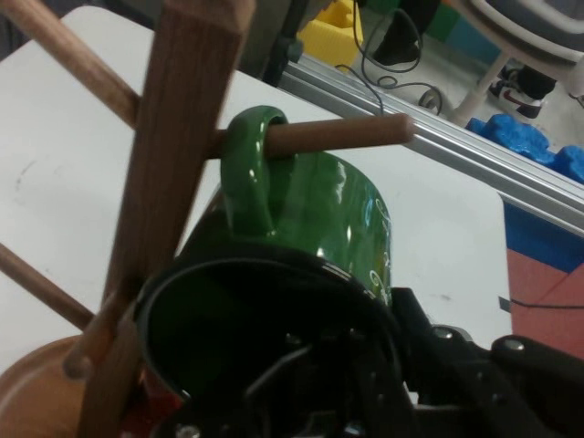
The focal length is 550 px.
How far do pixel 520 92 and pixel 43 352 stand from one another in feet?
6.645

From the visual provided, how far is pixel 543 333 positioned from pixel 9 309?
1.053 meters

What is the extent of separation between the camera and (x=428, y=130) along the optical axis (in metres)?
0.846

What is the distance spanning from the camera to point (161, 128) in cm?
16.5

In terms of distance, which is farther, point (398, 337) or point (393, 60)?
point (393, 60)

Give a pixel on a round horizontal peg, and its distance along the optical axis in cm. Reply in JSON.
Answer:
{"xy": [338, 135], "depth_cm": 16.7}

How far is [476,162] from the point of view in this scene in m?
0.861

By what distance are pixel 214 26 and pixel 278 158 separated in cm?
4.4

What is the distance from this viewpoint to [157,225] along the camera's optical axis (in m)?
0.191

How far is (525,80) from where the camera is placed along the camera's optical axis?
201.6 centimetres

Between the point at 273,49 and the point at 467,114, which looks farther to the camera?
the point at 467,114

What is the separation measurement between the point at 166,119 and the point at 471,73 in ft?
7.468

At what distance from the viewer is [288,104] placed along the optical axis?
69.0cm

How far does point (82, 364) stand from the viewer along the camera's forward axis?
0.154 metres

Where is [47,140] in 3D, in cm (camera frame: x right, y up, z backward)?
(-22.4, 7.2, -51.1)

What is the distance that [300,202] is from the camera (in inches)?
6.10

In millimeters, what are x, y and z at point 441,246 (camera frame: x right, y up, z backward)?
(164, -32, -612)

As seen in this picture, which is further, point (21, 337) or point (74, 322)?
point (21, 337)
